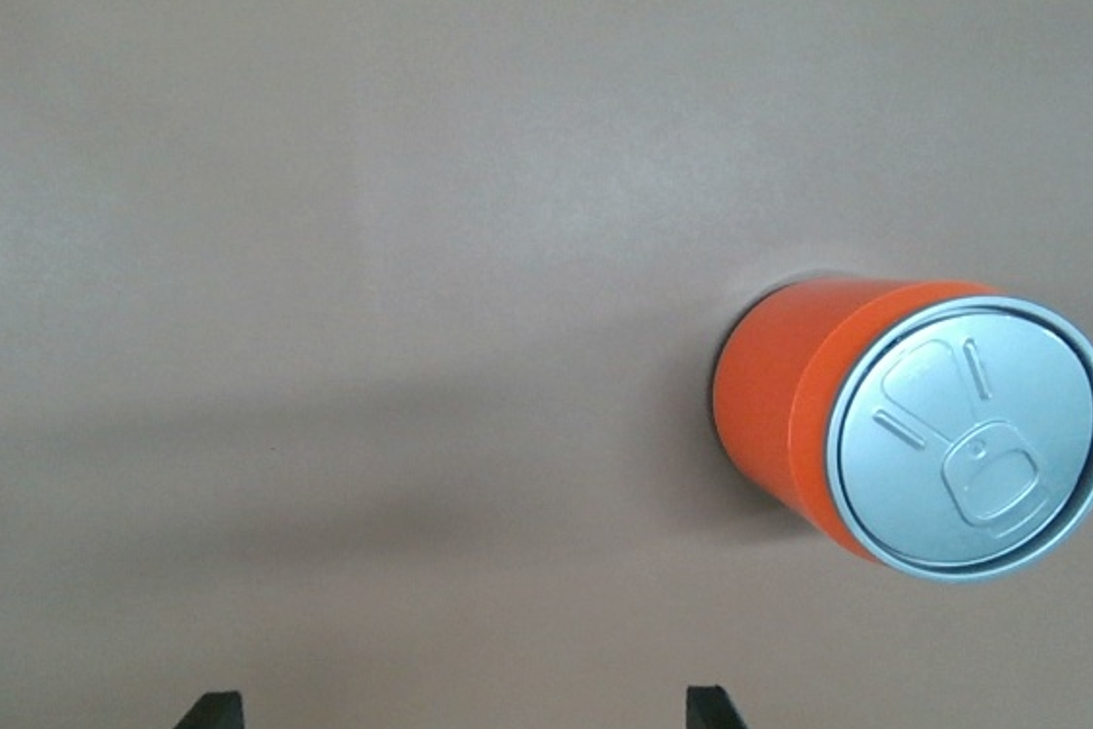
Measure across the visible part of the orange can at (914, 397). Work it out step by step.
Physical span ≈ 16.9 cm
Edge pixels: (909, 571), (919, 281)
Span in the image = √((919 - 909)² + (571 - 281)²) = 290 px
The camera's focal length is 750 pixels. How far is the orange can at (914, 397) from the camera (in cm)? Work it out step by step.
Depth = focal length × physical span / span in the image = 750 × 16.9 / 290 = 43.7 cm
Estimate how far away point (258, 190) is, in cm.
57.9
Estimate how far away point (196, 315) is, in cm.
59.6
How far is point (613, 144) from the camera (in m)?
0.576
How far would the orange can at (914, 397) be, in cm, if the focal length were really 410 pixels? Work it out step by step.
Depth = focal length × physical span / span in the image = 410 × 16.9 / 290 = 23.9 cm
